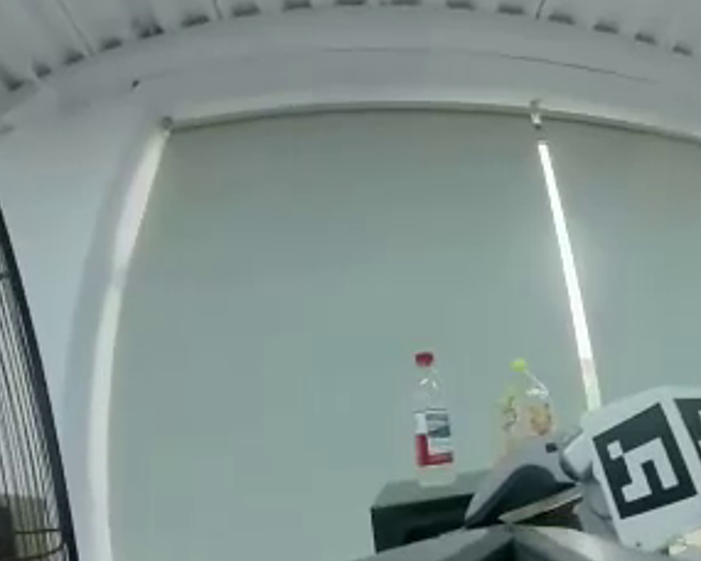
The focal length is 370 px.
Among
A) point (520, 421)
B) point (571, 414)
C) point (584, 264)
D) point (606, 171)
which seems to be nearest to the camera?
point (520, 421)

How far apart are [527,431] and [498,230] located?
100.6 cm

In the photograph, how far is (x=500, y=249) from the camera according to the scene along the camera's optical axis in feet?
4.412

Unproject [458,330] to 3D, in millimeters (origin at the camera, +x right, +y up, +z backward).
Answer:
(364, -171, -1245)

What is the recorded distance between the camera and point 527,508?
0.249 meters

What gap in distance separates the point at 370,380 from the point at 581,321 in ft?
2.630

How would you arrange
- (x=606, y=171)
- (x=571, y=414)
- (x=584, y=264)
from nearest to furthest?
(x=571, y=414)
(x=584, y=264)
(x=606, y=171)

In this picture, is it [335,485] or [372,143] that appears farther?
[372,143]

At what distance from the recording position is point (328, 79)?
1685 mm

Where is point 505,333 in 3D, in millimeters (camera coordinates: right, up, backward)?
(528, -179, -1211)

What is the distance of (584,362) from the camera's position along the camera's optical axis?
1.109 meters

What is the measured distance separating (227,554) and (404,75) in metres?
1.981

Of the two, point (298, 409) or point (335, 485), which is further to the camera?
point (298, 409)

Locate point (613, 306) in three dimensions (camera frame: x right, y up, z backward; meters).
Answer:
(0.982, -0.072, -1.172)

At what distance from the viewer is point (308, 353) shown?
130.9 cm

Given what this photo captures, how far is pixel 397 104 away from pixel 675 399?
1.779 meters

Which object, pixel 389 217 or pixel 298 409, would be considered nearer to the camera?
pixel 298 409

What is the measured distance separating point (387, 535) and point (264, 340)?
1015 mm

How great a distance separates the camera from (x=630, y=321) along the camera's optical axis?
113.6 centimetres

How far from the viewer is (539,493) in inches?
9.34

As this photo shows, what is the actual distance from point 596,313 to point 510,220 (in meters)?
0.509

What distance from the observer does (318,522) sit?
3.549 ft

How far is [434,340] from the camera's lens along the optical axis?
4.092 feet
